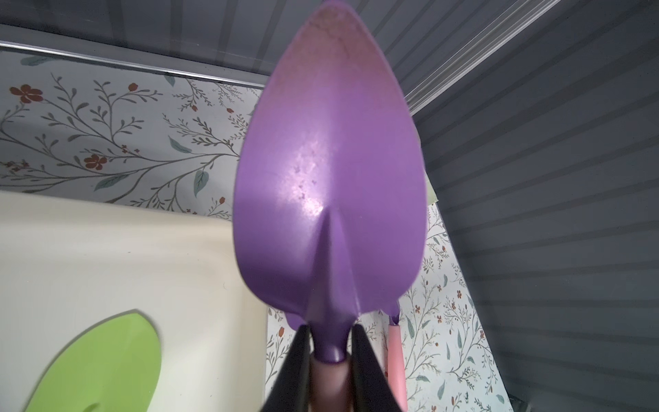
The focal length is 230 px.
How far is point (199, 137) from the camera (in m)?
0.289
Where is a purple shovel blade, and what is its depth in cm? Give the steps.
Pixel: (330, 196)
Edge pixels: (236, 181), (424, 181)
Size in pixels = 424 - 236 = 188 px
Actual size ≈ 6.1 cm
Distance = focal length * actual size / size in pixels = 230 * 6.1 / 188 = 7.5 cm
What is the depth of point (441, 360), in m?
0.412
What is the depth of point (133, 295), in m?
0.213
